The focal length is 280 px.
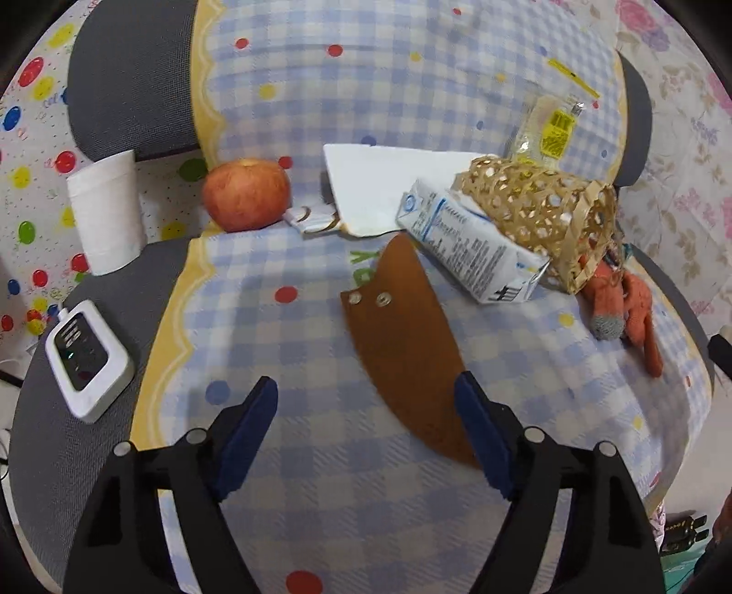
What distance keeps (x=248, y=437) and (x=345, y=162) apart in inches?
8.29

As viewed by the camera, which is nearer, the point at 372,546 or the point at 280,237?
the point at 372,546

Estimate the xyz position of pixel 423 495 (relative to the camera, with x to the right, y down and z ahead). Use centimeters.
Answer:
(2.5, 8.2, 10.2)

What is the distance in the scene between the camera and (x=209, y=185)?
0.20m

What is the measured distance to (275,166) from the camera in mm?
222

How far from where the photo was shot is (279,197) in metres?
0.22

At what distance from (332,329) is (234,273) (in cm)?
9.3

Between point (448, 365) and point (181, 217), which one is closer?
point (448, 365)

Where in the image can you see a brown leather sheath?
(403, 347)

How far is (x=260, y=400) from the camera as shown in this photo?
93 mm

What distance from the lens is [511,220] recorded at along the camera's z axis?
196mm

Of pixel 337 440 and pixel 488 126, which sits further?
pixel 488 126

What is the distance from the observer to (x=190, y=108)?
17.0 centimetres

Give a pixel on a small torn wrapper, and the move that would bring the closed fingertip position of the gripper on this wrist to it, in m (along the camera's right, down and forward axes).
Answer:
(311, 220), offset (-0.042, -0.104, 0.082)

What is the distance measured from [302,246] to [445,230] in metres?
0.11

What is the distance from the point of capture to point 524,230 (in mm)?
185

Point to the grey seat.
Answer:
(55, 457)

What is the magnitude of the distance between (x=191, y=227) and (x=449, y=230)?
42.2cm

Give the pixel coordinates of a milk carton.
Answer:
[471,256]

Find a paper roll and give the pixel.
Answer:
(108, 213)

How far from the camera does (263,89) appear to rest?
0.590ft

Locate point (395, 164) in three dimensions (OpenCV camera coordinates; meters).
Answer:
(0.028, -0.133, 0.235)

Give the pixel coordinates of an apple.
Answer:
[247,194]
